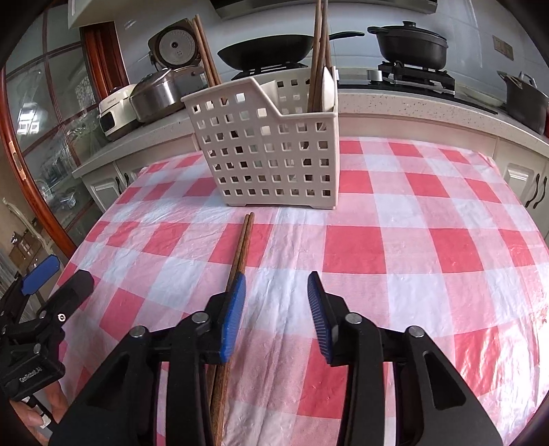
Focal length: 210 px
distance from camera to the surface at 348,131: 365 millimetres
farther object (the surface at 300,312 | the surface at 122,84): The surface at 122,84
nearest pick (the surface at 185,341, the surface at 176,391): The surface at 176,391
the surface at 364,250 depth estimate: 180 millimetres
depth reading for the surface at 292,85: 206 millimetres
distance the surface at 300,312 to the surface at 292,85: 234 millimetres
estimated 3D distance, the surface at 185,341 to the surface at 176,391: 22 millimetres
